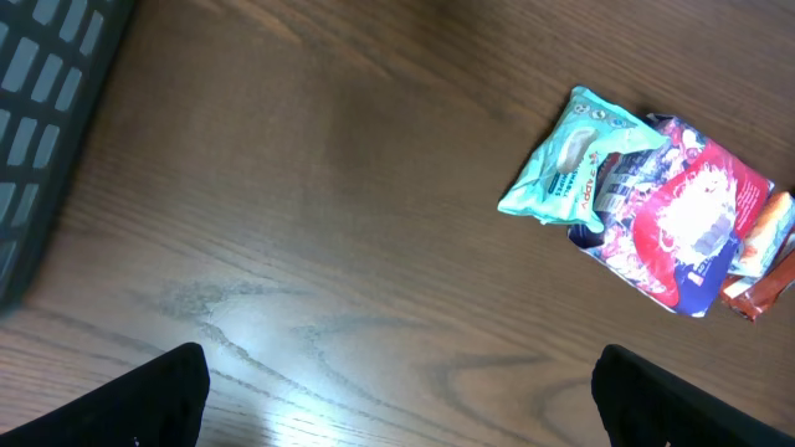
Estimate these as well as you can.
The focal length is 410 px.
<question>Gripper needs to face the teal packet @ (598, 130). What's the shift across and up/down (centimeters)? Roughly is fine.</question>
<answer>Move 15cm to the right and 0cm up.</answer>
